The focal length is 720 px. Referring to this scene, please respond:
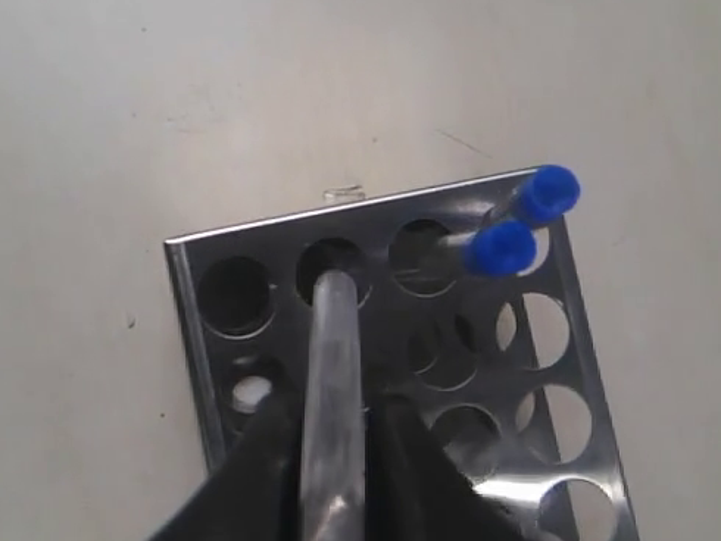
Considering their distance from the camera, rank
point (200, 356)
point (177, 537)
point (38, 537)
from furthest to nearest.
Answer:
point (38, 537), point (200, 356), point (177, 537)

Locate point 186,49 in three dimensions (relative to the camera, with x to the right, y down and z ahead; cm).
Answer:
(-6.6, -8.4, 27.3)

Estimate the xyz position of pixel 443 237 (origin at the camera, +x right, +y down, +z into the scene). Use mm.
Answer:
(22, -9, 195)

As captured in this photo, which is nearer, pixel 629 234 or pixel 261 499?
pixel 261 499

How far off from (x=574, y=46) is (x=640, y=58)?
29 mm

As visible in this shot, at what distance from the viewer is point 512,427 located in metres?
0.20

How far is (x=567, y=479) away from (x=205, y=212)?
154mm

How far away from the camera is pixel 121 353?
0.855 feet

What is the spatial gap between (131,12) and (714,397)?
275 mm

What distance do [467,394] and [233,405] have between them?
0.202ft

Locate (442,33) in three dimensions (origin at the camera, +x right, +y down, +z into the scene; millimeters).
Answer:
(33, -96, 292)

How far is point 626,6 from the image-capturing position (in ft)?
1.01

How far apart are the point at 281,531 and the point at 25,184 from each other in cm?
21.7

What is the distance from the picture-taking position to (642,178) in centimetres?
30.3

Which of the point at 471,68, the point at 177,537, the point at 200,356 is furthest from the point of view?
the point at 471,68

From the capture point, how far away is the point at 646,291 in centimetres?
30.0

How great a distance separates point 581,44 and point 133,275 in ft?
0.67

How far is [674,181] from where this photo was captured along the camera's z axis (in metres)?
0.30

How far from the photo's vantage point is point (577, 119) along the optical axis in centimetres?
29.9

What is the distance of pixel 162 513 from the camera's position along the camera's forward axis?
0.26 metres

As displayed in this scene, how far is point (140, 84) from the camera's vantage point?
269mm

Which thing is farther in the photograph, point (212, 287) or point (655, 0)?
point (655, 0)

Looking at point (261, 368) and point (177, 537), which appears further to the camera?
point (261, 368)
